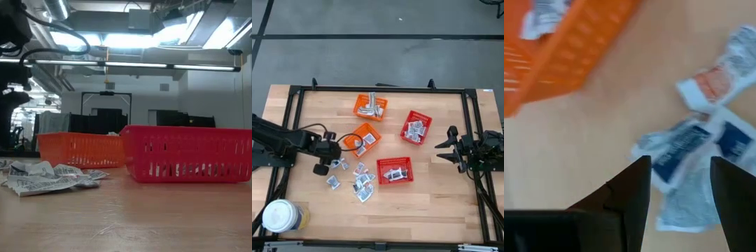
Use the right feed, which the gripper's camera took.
Prompt: Please tell me the depth of the orange basket seen at (526, 50) as seen from the camera.
1. 34.9 cm 2. 73.8 cm 3. 16.5 cm
Response: 3

Prompt: If I'm looking through this camera, how far away is the sachets seen at (705, 150)?
1. 11.8 cm 2. 7.4 cm
Response: 1

Prompt: the depth at point (734, 124)?
1. 24.4 cm 2. 50.6 cm 3. 11.8 cm 4. 5.7 cm
Response: 3

Prompt: Tell me how far into the scene point (754, 74) sits, measured from the camera.
1. 24.4 cm 2. 11.4 cm 3. 5.3 cm 4. 2.5 cm
Response: 2

Prompt: How much depth separates point (733, 214) from point (668, 122)?
1. 8.4 cm 2. 5.5 cm
Response: 2

Prompt: For point (590, 171) and point (699, 171), which is farther from the camera?
1. point (699, 171) 2. point (590, 171)
Response: 2

Prompt: What's the camera's distance to point (570, 78)?
1. 38.4 cm 2. 22.7 cm 3. 13.4 cm 4. 7.9 cm
Response: 3

